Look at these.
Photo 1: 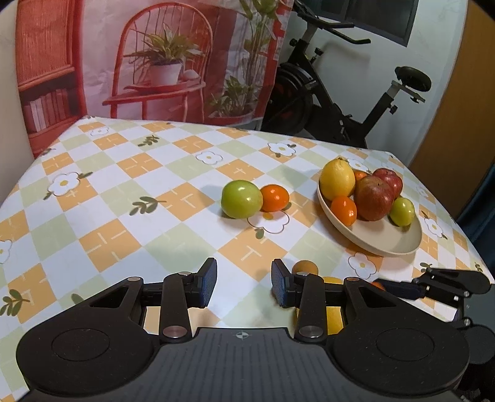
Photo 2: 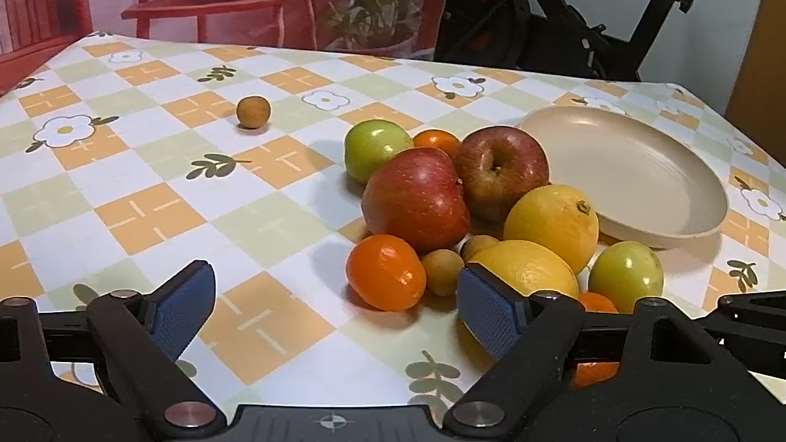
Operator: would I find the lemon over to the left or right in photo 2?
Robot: right
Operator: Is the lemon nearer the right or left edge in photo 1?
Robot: right
